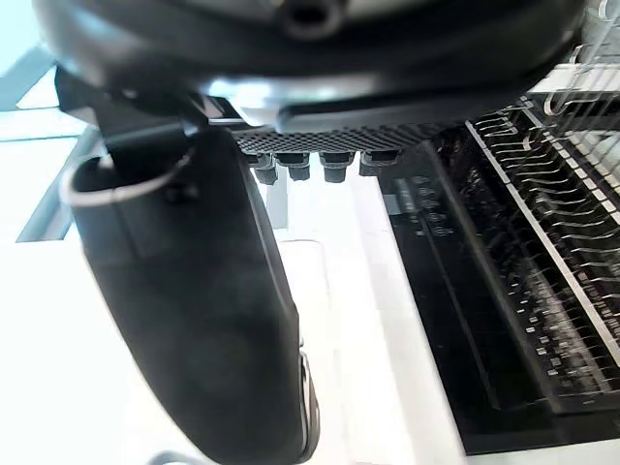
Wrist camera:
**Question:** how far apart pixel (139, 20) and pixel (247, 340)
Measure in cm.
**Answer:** 6 centimeters

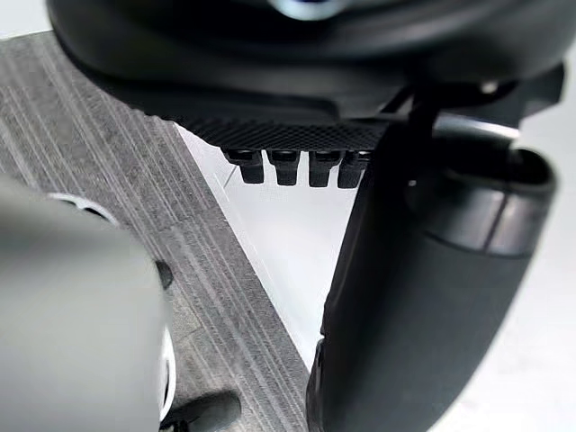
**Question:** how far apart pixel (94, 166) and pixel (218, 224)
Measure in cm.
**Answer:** 25 centimeters

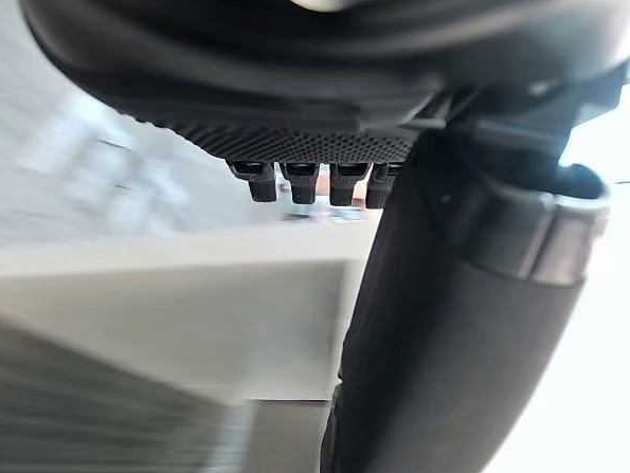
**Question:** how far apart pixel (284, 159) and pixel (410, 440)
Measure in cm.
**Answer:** 7 centimeters

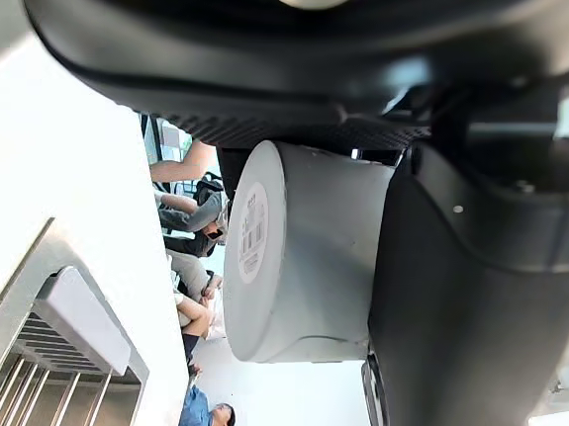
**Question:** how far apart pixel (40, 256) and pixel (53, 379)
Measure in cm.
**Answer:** 24 centimeters

